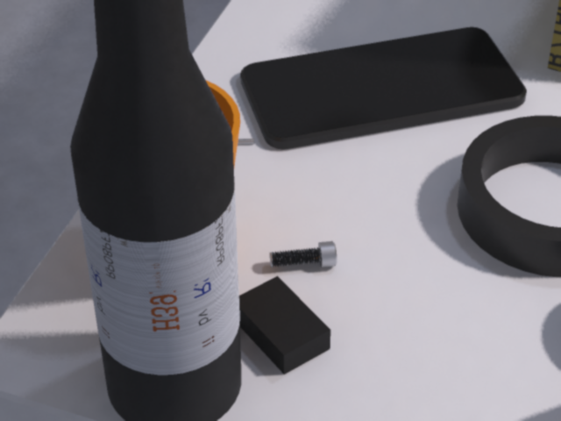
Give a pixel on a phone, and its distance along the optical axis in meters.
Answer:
(379, 87), 0.697 meters

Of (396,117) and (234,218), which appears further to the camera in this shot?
(396,117)

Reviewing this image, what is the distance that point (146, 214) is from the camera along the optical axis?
0.444m

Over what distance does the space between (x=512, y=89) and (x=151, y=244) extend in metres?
0.310

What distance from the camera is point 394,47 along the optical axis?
2.378 feet

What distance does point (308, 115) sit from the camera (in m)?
0.679

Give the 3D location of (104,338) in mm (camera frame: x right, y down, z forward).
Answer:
(-72, 53, 509)

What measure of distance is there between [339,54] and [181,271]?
0.287 metres

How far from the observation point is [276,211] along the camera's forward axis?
634 millimetres

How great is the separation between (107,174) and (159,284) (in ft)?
0.173

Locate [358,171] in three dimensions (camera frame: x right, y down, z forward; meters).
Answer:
(0.041, -0.021, 0.657)

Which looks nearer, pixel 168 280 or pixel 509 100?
pixel 168 280

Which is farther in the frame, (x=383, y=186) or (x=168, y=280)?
(x=383, y=186)

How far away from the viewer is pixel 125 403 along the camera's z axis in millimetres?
527

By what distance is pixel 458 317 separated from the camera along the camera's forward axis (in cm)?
58.1

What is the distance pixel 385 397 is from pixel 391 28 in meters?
0.284

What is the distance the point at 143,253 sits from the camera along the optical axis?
0.457 m

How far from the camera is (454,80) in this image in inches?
27.62
